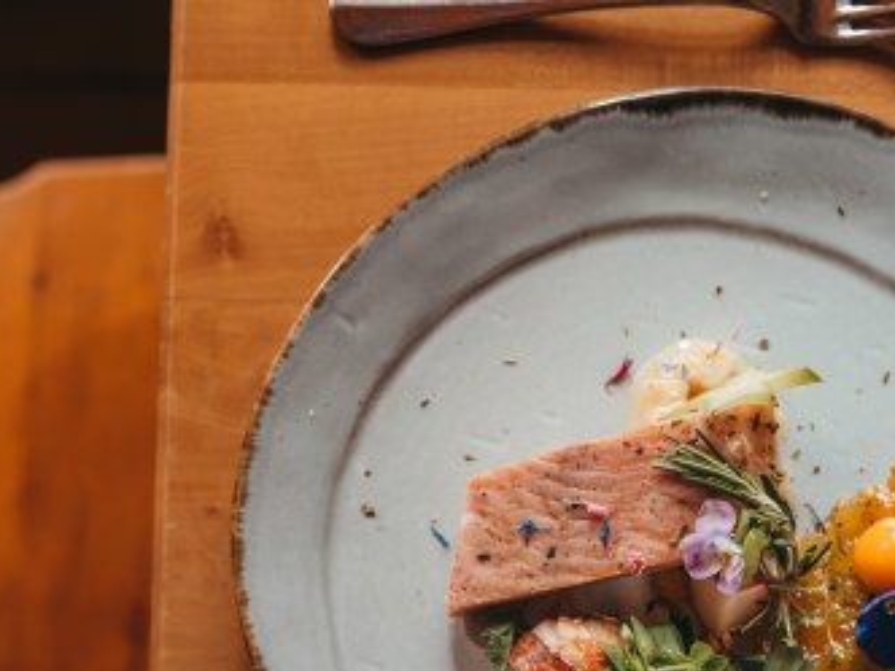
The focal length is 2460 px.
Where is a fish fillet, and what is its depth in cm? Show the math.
Pixel: (591, 510)
Opposite edges: (448, 575), (775, 427)
Apparent size = √((775 − 448)² + (575 − 427)²) = 359 px
Physical size ≈ 10.3 cm
Depth = focal length × physical size / apparent size = 2460 × 10.3 / 359 = 70.6 cm
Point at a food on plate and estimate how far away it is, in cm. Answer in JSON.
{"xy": [702, 567], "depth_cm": 70.6}
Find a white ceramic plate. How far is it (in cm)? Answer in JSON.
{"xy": [537, 367], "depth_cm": 72.0}
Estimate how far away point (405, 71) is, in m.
0.728
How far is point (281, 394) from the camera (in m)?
0.697
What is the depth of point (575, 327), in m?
0.718
